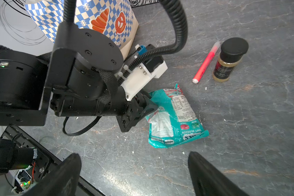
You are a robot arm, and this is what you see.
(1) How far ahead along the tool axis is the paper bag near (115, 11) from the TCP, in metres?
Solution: Estimated 0.28 m.
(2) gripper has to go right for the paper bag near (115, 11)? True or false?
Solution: False.
